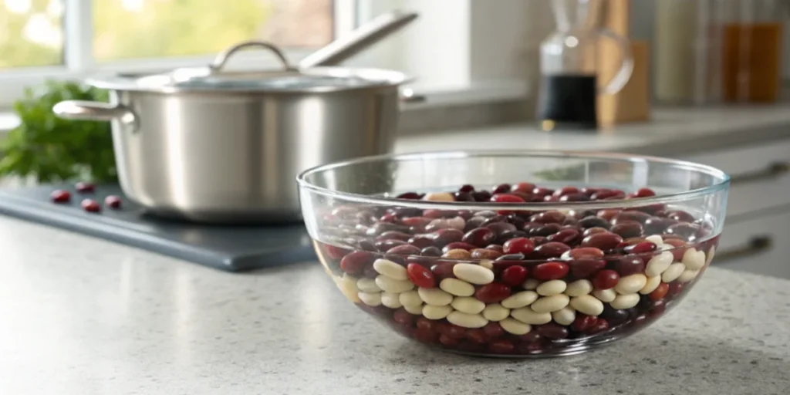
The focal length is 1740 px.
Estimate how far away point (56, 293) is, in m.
1.247
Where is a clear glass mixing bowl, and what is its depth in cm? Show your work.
Pixel: (516, 242)
Endpoints: (314, 239), (715, 245)
Size in pixels = √((715 − 314)² + (245 − 239)²) = 401 px
True size ≈ 24.6 cm
Depth = focal length × true size / size in pixels = 1740 × 24.6 / 401 = 106.7 cm
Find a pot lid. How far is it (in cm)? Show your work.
Pixel: (254, 79)
Endpoints: (88, 81), (405, 76)
Size in pixels = √((405 − 88)² + (81 − 76)²) = 317 px
True size ≈ 26.9 cm
Depth = focal length × true size / size in pixels = 1740 × 26.9 / 317 = 147.7 cm
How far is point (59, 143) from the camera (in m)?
1.663
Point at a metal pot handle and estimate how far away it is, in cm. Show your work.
Pixel: (247, 44)
Endpoints: (214, 58), (285, 54)
Size in pixels = √((285 − 214)² + (58 − 54)²) = 71 px
True size ≈ 6.0 cm
Depth = focal length × true size / size in pixels = 1740 × 6.0 / 71 = 147.0 cm
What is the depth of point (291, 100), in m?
1.391
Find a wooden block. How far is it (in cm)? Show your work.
Pixel: (632, 90)
Endpoints: (621, 123), (631, 42)
Size in pixels = √((631 − 621)² + (123 − 42)²) = 82 px
True size ≈ 11.2 cm
Depth = focal length × true size / size in pixels = 1740 × 11.2 / 82 = 237.7 cm
